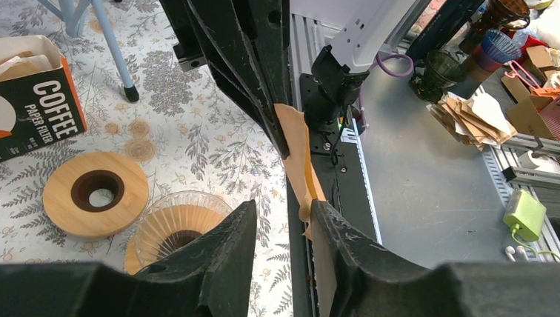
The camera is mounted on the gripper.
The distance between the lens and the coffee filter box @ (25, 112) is 39.0 cm.
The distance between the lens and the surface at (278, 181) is 53.5 cm.
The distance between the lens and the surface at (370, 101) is 71.6 cm.
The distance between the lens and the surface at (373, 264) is 7.3 cm.
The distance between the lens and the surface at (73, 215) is 39.2 cm.
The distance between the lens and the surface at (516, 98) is 252.1 cm.
